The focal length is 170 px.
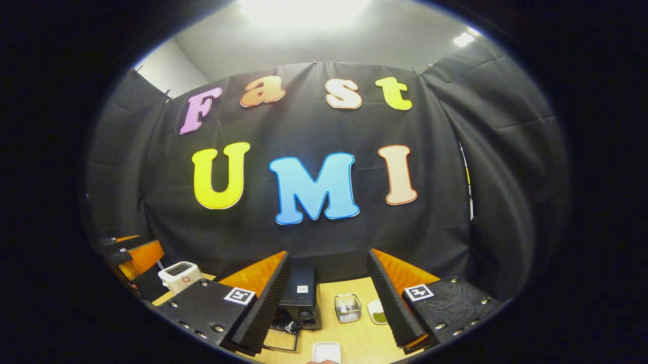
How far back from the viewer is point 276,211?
58.9 cm

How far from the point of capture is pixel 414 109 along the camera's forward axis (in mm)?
666

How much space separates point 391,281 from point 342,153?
1.934 feet

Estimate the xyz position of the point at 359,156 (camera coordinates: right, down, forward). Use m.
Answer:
(0.136, -0.132, 0.632)

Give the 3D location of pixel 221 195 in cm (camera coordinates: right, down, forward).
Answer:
(-43.6, 4.6, 57.3)

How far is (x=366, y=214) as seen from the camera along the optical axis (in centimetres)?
61.3

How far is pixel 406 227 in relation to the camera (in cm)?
61.4

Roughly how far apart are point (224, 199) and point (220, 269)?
15.54 inches

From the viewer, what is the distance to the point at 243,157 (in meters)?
0.594

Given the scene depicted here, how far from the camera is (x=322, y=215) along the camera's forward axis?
0.601 metres

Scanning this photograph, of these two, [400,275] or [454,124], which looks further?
[454,124]

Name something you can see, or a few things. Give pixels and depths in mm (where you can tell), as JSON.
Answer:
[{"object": "small divided dish", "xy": [377, 314]}, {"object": "white toaster", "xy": [179, 276]}, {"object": "wooden table", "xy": [355, 339]}, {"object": "wire basket", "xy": [347, 307]}, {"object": "oven", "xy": [301, 298], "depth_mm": 301}]

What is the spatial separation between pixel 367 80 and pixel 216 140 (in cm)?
84.6

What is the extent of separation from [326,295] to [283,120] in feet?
2.748

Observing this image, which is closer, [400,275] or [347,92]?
[400,275]

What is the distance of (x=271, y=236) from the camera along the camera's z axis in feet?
1.898

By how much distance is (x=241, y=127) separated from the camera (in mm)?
604

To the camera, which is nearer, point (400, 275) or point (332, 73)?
point (400, 275)
